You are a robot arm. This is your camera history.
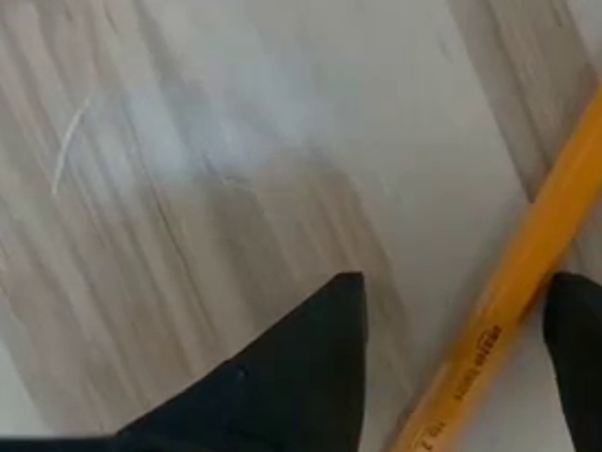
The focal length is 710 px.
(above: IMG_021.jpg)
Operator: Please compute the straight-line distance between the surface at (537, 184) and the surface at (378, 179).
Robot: 2.3 cm
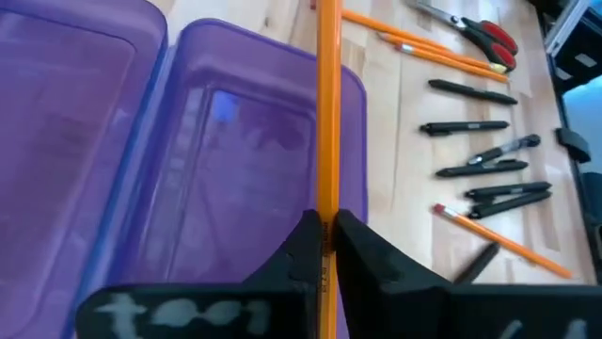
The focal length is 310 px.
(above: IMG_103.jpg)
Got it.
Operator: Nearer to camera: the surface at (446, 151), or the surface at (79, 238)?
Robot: The surface at (79, 238)
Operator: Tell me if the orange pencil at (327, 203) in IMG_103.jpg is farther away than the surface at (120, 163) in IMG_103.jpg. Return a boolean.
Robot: False
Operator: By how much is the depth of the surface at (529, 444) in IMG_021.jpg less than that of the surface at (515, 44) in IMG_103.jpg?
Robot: 32.1 cm
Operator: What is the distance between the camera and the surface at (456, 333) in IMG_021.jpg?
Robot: 10.5 cm
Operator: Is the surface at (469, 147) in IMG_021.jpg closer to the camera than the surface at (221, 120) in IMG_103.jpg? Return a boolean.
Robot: True
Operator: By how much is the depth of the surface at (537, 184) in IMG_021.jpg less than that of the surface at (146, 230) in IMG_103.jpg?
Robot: 8.0 cm
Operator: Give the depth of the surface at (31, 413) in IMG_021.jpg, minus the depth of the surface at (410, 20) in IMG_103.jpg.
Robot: -24.3 cm
